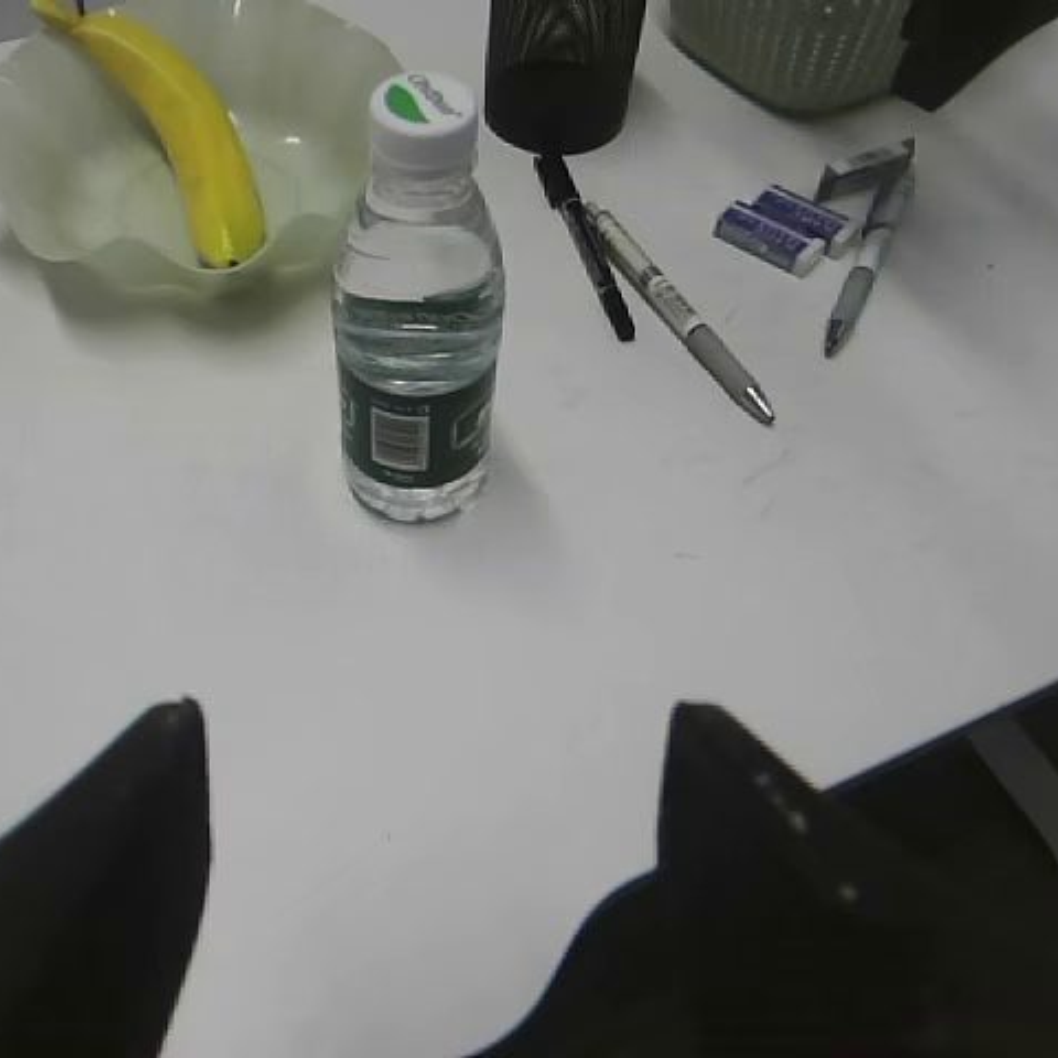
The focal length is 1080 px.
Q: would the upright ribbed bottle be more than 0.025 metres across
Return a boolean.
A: true
